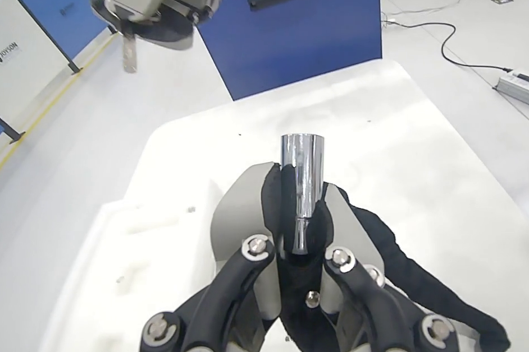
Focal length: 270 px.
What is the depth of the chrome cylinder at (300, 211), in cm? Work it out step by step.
Actual size ≈ 5.1 cm
Opposite edges: (299, 254), (303, 134)
Apparent size = √((303 - 299)² + (254 - 134)²) = 120 px
Distance = focal length × actual size / apparent size = 270 × 5.1 / 120 = 11.5 cm
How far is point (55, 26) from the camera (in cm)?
321.0
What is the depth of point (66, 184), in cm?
176.8
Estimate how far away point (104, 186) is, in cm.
163.9
